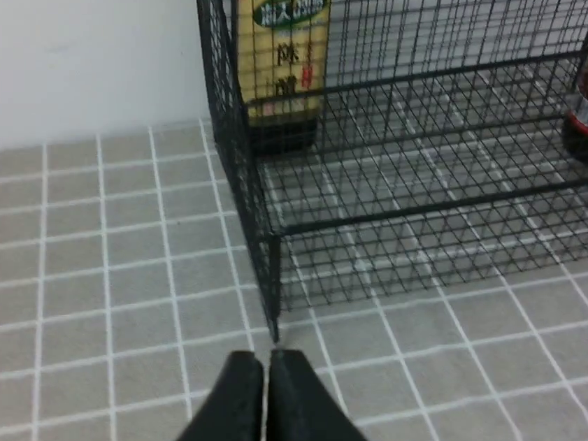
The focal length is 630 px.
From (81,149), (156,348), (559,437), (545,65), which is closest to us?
(559,437)

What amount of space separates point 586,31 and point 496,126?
0.138 meters

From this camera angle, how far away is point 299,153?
0.519 metres

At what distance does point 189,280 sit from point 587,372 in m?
0.275

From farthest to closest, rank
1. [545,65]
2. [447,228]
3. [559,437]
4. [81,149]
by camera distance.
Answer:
[545,65] > [81,149] > [447,228] > [559,437]

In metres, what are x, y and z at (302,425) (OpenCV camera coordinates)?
(0.001, 0.028, 0.086)

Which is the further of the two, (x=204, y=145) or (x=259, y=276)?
(x=204, y=145)

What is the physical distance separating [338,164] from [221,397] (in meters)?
0.469

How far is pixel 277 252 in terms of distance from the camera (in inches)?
13.47

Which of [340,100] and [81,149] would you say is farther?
[340,100]

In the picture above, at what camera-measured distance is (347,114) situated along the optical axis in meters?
0.603

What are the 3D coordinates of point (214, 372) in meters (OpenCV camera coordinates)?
(-0.052, 0.100, 0.410)

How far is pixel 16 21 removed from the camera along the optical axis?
484mm

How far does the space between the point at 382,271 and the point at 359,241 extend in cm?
3.2

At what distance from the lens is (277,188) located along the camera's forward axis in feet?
1.738

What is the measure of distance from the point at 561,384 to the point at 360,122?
289mm

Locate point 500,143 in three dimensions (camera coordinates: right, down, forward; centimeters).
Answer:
(18.3, -6.8, 58.2)

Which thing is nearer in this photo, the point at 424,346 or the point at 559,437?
the point at 559,437

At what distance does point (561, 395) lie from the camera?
0.407 m

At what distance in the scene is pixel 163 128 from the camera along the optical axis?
0.586 metres

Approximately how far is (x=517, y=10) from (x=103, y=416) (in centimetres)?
49.4

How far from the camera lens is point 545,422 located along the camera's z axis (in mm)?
394

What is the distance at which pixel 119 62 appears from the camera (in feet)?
1.754
